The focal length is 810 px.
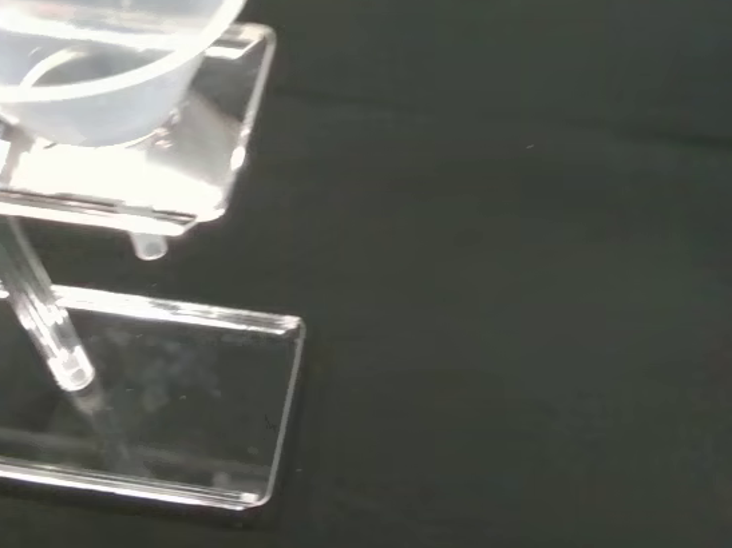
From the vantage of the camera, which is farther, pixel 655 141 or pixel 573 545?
pixel 655 141

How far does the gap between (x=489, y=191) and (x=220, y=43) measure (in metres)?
0.249

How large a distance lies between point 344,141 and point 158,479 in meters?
0.228

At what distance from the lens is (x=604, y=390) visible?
0.390 m

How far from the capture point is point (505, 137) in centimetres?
49.2

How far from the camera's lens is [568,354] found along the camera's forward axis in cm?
40.2

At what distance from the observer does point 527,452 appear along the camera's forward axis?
1.213 ft

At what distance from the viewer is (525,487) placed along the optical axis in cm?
36.0

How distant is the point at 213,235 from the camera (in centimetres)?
44.0

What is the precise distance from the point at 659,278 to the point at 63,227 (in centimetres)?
31.7

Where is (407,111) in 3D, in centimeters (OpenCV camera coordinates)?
(2.5, -10.0, 50.4)

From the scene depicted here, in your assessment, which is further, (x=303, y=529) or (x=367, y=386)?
(x=367, y=386)

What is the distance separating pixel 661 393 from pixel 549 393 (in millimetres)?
53

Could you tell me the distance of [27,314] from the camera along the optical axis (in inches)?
12.95

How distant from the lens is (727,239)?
0.449 m

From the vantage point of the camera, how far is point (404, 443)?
1.213 feet

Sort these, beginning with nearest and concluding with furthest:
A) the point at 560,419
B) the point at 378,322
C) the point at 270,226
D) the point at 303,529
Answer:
the point at 303,529 < the point at 560,419 < the point at 378,322 < the point at 270,226

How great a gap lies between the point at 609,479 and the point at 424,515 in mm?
84

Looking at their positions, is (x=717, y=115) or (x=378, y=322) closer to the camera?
(x=378, y=322)

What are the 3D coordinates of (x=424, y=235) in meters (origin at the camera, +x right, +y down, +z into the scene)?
(0.032, -0.021, 0.444)

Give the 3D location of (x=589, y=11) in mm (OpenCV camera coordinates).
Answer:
(153, -180, 568)

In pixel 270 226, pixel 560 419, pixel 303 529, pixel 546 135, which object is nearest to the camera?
pixel 303 529

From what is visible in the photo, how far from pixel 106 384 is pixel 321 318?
4.21 inches
